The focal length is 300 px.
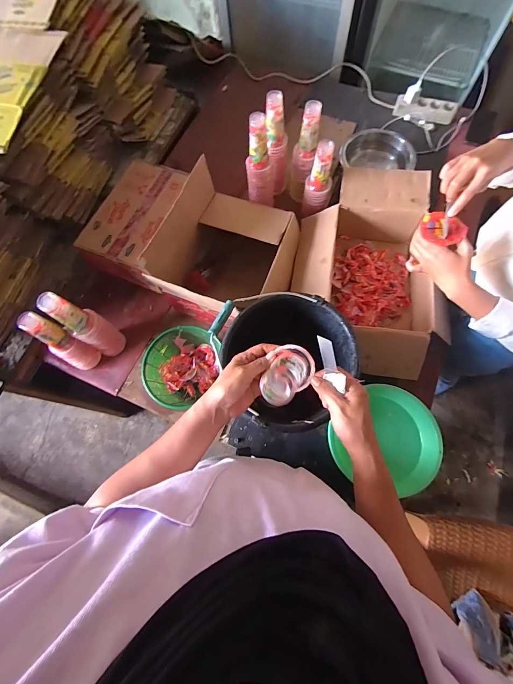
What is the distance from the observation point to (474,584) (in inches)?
38.74

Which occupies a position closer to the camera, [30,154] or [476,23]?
[30,154]

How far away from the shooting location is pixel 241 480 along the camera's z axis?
320mm

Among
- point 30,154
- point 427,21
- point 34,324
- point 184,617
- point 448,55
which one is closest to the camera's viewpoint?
point 184,617

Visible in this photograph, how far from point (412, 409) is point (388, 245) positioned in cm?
48.2

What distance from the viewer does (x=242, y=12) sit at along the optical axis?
1.12 meters

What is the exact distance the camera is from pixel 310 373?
45.5 centimetres

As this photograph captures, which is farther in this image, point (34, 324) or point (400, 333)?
point (400, 333)

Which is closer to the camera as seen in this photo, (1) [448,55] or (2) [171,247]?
(2) [171,247]

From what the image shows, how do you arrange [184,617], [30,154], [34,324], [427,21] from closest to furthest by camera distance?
[184,617], [34,324], [30,154], [427,21]

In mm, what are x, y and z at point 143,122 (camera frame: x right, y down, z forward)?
(-399, -775, 1039)

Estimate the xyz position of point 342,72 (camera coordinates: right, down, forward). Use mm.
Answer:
(335, -1057, 1167)

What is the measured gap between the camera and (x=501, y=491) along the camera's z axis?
1.37 m

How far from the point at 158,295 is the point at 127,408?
79.7 centimetres

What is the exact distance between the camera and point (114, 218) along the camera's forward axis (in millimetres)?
825

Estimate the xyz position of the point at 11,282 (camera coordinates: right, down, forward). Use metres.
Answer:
(-0.634, -0.154, 0.760)

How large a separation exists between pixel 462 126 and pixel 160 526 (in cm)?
140.9

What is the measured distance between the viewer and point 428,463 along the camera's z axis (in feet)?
2.18

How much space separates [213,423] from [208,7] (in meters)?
2.09

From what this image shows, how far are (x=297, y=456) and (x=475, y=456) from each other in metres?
1.08

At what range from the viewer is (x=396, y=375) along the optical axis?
730 mm

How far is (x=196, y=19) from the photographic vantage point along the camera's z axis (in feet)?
5.02

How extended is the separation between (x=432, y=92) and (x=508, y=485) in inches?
65.98
